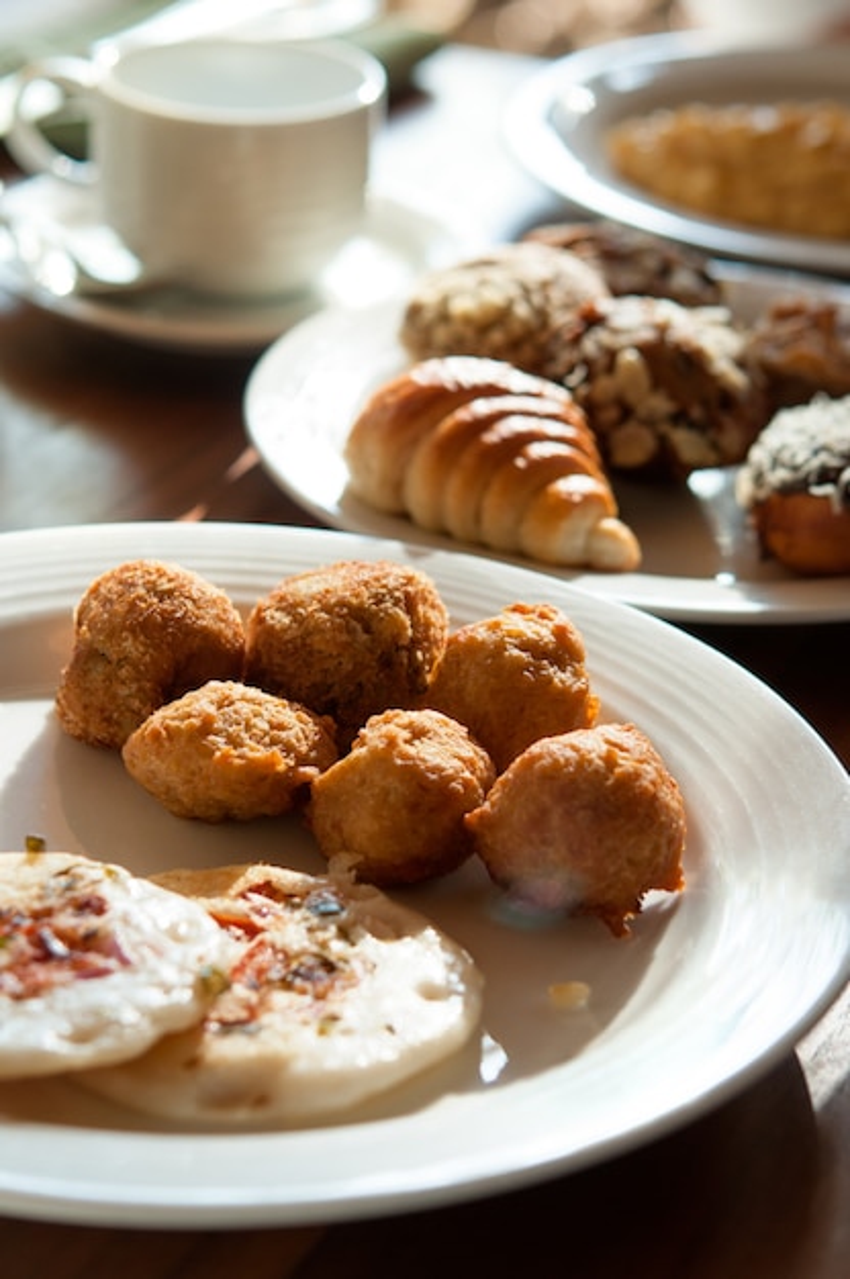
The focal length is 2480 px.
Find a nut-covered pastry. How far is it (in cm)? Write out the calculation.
Location: (660, 383)
Endpoints: (560, 332), (757, 432)
Span in pixels = √((757 − 560)² + (432 − 332)²) = 221 px
Physical span ≈ 6.7 cm
Depth = focal length × physical span / span in pixels = 2480 × 6.7 / 221 = 75.2 cm
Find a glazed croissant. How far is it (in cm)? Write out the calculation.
Location: (489, 462)
Endpoints: (364, 407), (636, 540)
Span in pixels = √((636 − 364)² + (540 − 407)²) = 303 px
Physical span ≈ 8.5 cm
Depth = focal length × physical span / span in pixels = 2480 × 8.5 / 303 = 69.6 cm
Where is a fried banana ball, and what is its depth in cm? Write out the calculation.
Location: (585, 826)
Endpoints: (475, 844), (683, 808)
Span in pixels = √((683 − 475)² + (844 − 808)²) = 211 px
Physical span ≈ 4.6 cm
Depth = focal length × physical span / span in pixels = 2480 × 4.6 / 211 = 54.1 cm
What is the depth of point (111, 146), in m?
0.823
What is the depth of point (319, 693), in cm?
59.7
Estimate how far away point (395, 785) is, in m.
0.550
